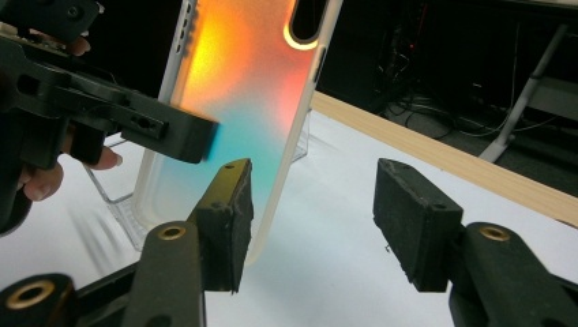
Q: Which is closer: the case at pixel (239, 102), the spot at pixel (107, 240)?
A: the case at pixel (239, 102)
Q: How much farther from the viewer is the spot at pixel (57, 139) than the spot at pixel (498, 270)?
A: 8.7 cm
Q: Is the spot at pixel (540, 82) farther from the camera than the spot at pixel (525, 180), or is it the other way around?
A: the spot at pixel (540, 82)
